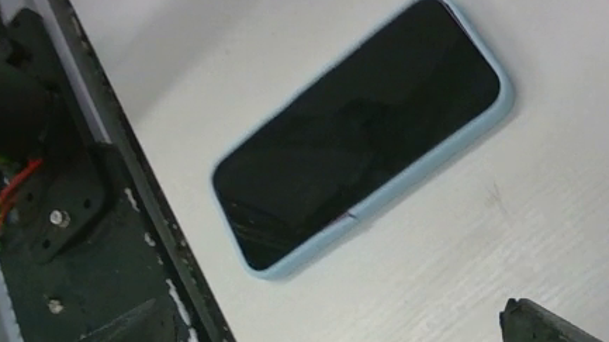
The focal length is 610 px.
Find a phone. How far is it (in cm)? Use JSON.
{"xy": [407, 100], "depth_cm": 27.4}
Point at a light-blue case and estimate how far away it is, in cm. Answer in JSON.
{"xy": [469, 134], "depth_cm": 26.0}
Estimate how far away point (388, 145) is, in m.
0.274
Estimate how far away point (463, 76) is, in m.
0.264
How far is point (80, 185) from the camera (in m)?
0.368
